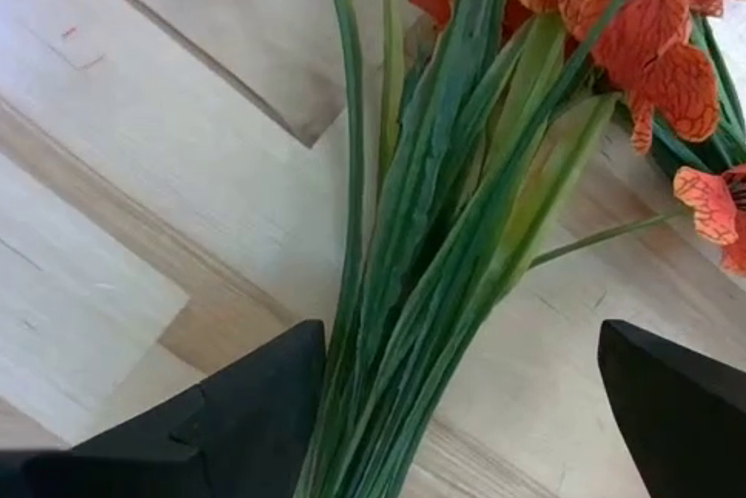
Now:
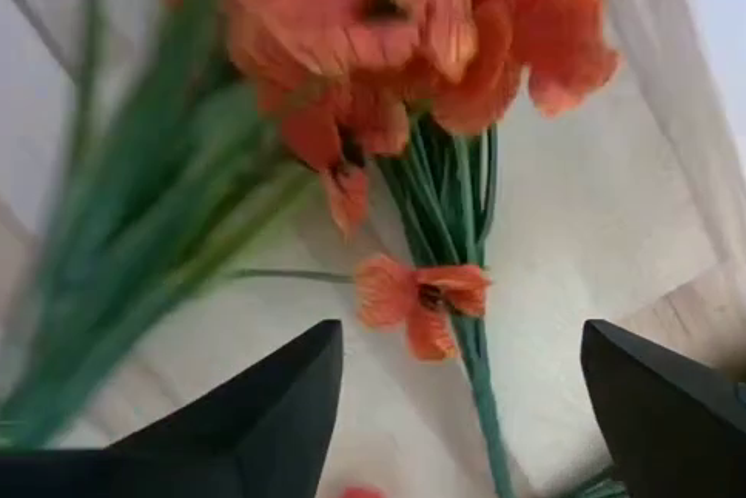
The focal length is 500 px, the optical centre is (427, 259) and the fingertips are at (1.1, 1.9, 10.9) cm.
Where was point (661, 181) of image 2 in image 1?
out of view
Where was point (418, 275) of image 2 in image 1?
[730, 177]
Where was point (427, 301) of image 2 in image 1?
[742, 203]
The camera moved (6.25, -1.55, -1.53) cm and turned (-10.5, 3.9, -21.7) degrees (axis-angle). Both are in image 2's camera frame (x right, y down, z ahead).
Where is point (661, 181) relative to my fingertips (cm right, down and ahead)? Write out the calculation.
In image 1: out of view, so can't triangulate
Depth by eye ~ 14.2 cm
Right of the camera = (x - centre x) * depth / focal length = (661 - 427) * 14.2 / 500 = 6.6 cm
Down from the camera = (y - centre y) * depth / focal length = (181 - 259) * 14.2 / 500 = -2.2 cm
Offset = (right, down, depth) - fingertips = (6.6, -2.2, 14.2) - (1.1, 1.9, 10.9) = (5.5, -4.1, 3.3) cm
Between the fingers? no
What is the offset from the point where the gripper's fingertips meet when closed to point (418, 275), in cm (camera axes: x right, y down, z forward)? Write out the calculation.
In image 1: (730, 177)
Lens distortion: small
With the camera's turn undone = (730, 177) rotated by (10.5, -3.9, 21.7) degrees = (718, 199)
Shift in x = 718 - 418 = 300 px
Pixels from centre = 718 - 427 = 291 px
Depth = (focal length * move right - pixels from centre * move ahead) / shift = (500 * 6.25 - 291 * (-1.53)) / 300 = (3125 - (-445.23)) / 300 = 3570.23 / 300 = 11.9 cm
Right of the camera = (x - centre x) * depth / focal length = (418 - 427) * 11.9 / 500 = -0.2 cm
Down from the camera = (y - centre y) * depth / focal length = (275 - 259) * 11.9 / 500 = 0.4 cm
Offset = (right, down, depth) - fingertips = (-0.2, 0.4, 11.9) - (1.1, 1.9, 10.9) = (-1.3, -1.5, 1.0) cm
Between the fingers? maybe
